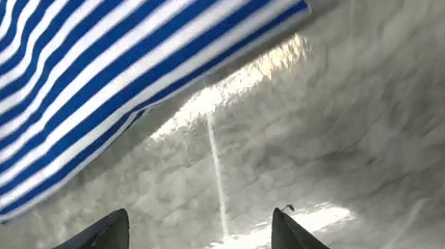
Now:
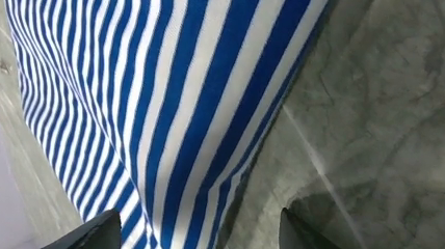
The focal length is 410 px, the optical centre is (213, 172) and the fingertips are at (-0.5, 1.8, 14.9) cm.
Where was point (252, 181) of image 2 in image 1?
[145, 118]
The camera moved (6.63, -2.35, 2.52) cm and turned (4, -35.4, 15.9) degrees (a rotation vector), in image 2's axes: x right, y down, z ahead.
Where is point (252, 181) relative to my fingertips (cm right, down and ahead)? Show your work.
Match in image 1: (145, 118)
Lens distortion: small
With the camera's turn undone = (145, 118) rotated by (-4, 35.4, -15.9) degrees = (399, 128)
Shift in x = 399 - 252 = 147 px
Pixels from centre = 399 - 213 = 186 px
Depth = (focal length * move right - pixels from centre * move ahead) / shift = (410 * 6.63 - 186 * 2.52) / 147 = (2718.3 - 468.72) / 147 = 2249.58 / 147 = 15.3 cm
Right of the camera = (x - centre x) * depth / focal length = (252 - 213) * 15.3 / 410 = 1.5 cm
Down from the camera = (y - centre y) * depth / focal length = (181 - 172) * 15.3 / 410 = 0.3 cm
Offset = (right, down, depth) - fingertips = (1.5, 0.3, 15.3) - (-0.5, 1.8, 14.9) = (2.0, -1.5, 0.4) cm
Between the fingers? maybe
